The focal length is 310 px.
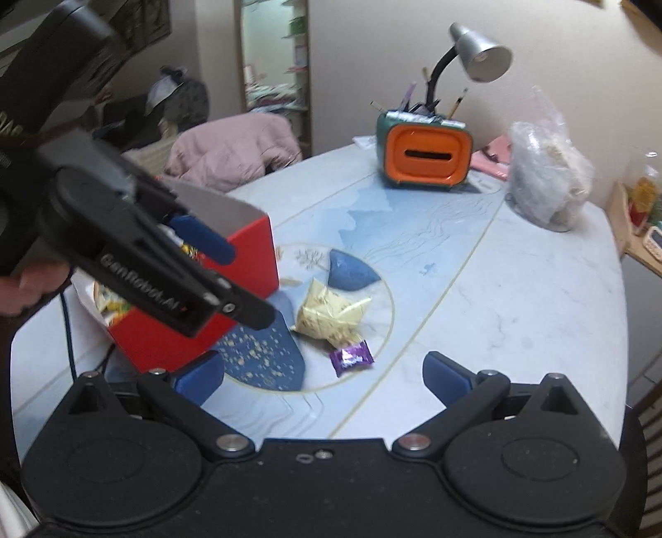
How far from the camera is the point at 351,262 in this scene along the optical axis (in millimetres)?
434

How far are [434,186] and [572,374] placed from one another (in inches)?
18.90

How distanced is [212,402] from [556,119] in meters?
0.827

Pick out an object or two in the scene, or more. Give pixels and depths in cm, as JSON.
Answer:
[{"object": "orange-and-green holder", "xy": [426, 155], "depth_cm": 55.7}]

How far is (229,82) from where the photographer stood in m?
1.780

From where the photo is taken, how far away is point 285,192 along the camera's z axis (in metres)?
0.603

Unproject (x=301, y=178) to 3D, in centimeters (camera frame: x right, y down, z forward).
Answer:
(-5.3, -23.0, 65.5)

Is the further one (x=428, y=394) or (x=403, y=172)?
(x=403, y=172)

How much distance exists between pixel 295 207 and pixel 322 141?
0.914 meters

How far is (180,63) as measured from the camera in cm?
163.1

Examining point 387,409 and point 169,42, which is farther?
point 169,42

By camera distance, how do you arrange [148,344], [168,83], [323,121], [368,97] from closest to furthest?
[148,344] → [368,97] → [323,121] → [168,83]

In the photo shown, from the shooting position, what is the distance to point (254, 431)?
0.843 feet

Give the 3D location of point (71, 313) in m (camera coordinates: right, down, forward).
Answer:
(-0.396, 0.050, 0.359)

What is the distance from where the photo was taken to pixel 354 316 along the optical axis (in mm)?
307

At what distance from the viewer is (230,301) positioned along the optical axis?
0.131 m

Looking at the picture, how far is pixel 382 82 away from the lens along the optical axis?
95.8 cm

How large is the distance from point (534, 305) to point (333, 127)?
45.24 inches
